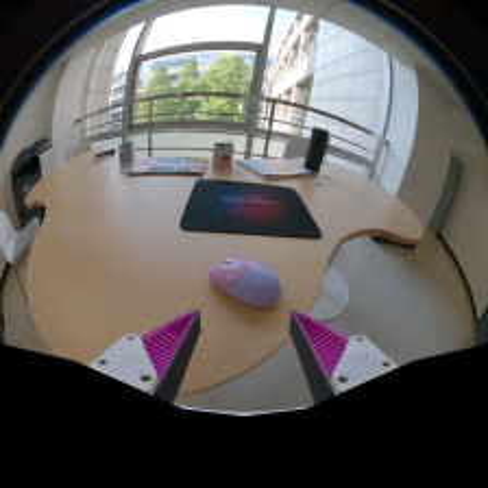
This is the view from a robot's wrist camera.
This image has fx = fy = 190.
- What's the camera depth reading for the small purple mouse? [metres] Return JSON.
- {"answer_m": 0.233}
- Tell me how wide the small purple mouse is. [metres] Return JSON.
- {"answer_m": 0.051}
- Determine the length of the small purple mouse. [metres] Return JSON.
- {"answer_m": 0.088}
